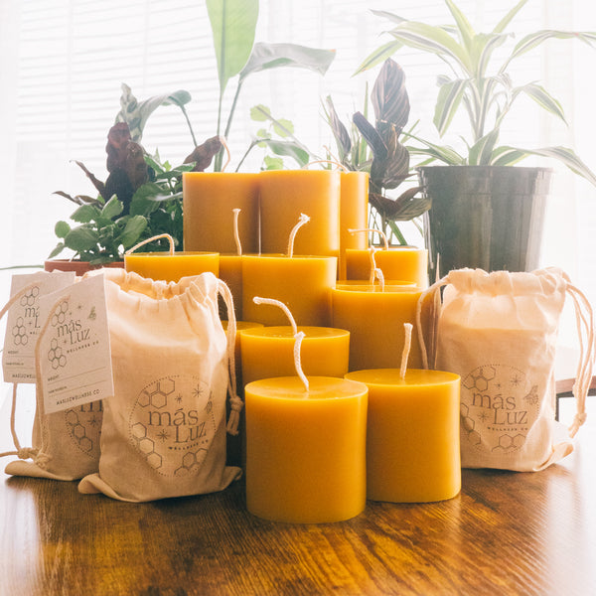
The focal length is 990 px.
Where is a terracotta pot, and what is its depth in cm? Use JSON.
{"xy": [75, 265], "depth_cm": 89.5}
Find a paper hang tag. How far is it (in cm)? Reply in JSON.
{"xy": [74, 346], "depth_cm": 63.6}
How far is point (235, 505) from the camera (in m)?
0.644
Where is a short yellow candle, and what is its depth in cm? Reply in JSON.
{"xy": [306, 449], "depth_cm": 61.4}
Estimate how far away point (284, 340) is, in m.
0.670
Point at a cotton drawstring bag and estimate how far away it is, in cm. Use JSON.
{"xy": [166, 390], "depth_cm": 64.9}
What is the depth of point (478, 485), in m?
0.677
